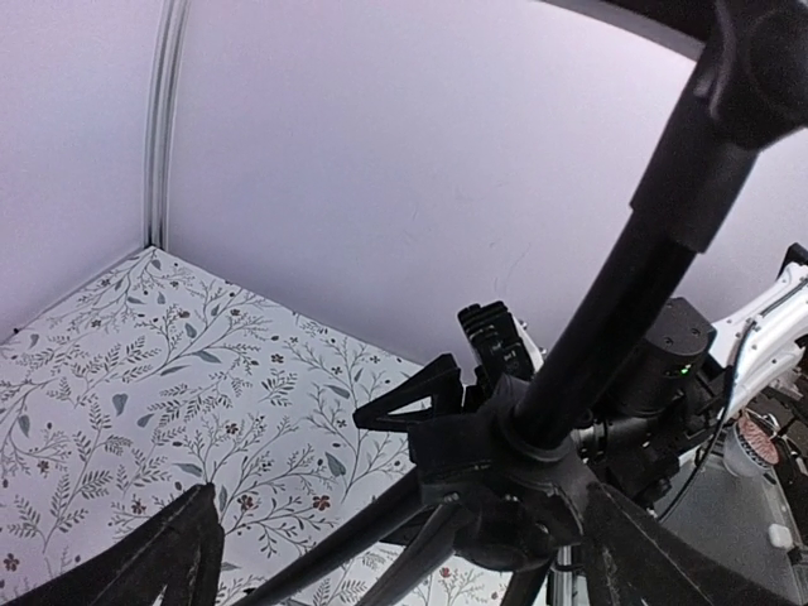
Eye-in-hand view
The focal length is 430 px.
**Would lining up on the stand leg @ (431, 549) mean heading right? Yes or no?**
Yes

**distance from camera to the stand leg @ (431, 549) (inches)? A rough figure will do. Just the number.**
7

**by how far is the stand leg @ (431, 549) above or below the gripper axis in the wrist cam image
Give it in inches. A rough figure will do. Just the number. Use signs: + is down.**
3

